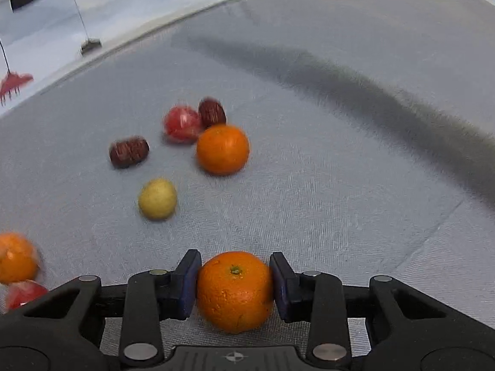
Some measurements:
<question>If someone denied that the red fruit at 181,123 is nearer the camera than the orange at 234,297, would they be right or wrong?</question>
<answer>Right.</answer>
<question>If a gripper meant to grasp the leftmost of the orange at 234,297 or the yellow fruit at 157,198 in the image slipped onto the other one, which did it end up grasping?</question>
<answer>The orange.</answer>
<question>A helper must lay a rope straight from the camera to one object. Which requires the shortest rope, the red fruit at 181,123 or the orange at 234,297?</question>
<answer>The orange.</answer>
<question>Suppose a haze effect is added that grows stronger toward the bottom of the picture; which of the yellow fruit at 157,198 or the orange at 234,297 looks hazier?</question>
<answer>The orange.</answer>
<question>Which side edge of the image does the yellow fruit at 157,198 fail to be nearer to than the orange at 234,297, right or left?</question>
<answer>Right.</answer>
